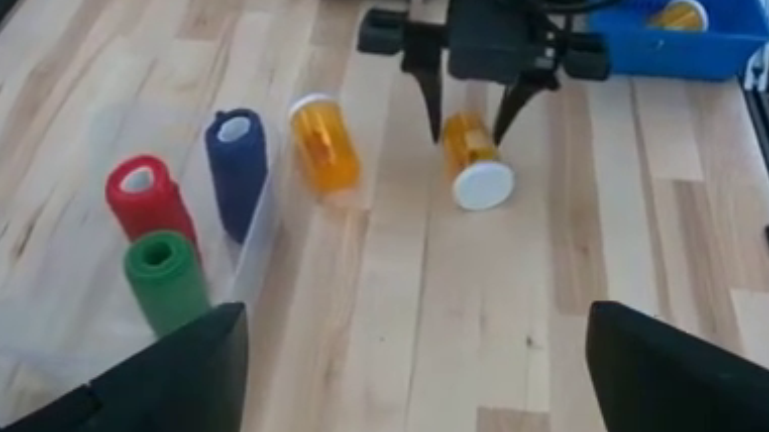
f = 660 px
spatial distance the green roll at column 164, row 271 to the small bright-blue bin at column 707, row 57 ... 21 inches
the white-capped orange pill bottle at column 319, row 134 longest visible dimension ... 3 inches
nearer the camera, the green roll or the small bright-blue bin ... The green roll
